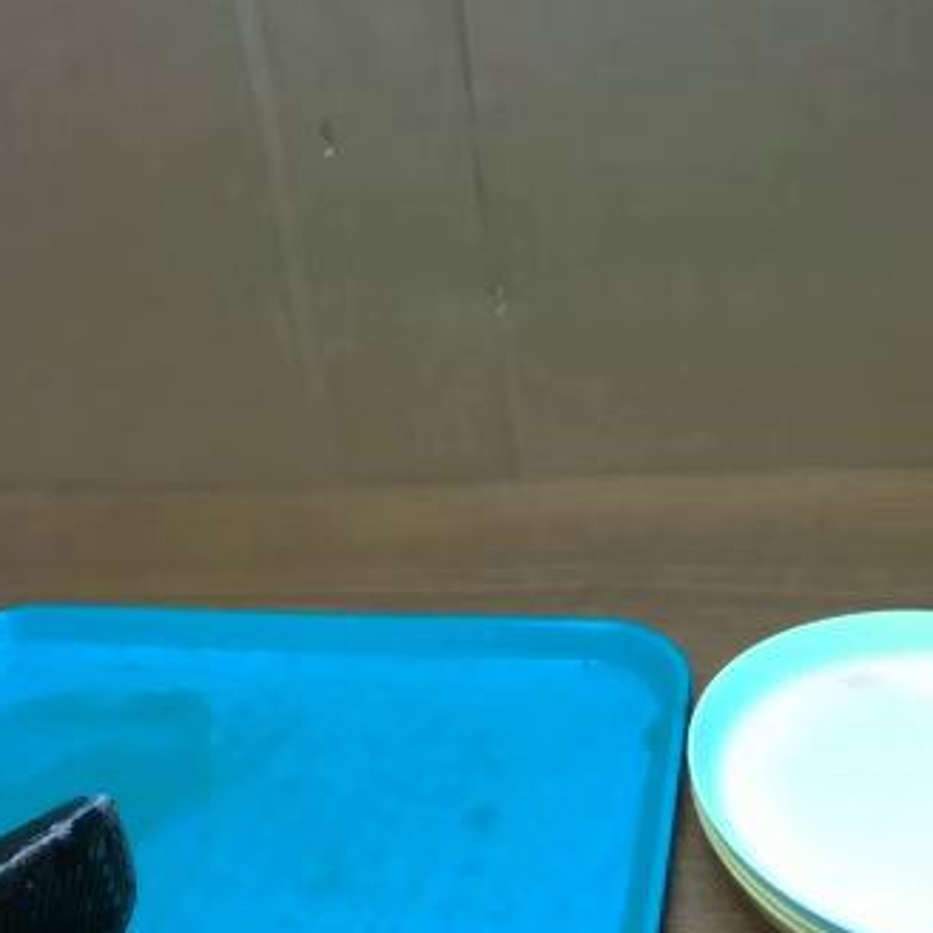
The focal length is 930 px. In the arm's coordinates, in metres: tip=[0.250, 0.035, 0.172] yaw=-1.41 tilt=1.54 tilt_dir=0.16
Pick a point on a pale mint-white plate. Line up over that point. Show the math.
Pale mint-white plate: pixel (894, 723)
Going straight down, the gripper lands: below the image
Gap right in the image ≈ 0.115 m
Gap up in the image ≈ 0.228 m
Image right, in the arm's axes = (cos(yaw), sin(yaw)) = (cos(-1.41), sin(-1.41)) = (0.160, -0.987)
Image up, in the arm's axes = (-sin(yaw), cos(yaw)) = (0.987, 0.160)
Move = gap right · image right + gap up · image up = 0.115 · (0.160, -0.987) + 0.228 · (0.987, 0.160) = (0.243, -0.077) m
Goal = tip + move = (0.250, 0.035) + (0.243, -0.077) = (0.493, -0.042) m
Length of the move = √(0.243² + (-0.077)²) = 0.255 m
Already lined up (within 0.02 m)? 0.255 ≥ 0.02, so no
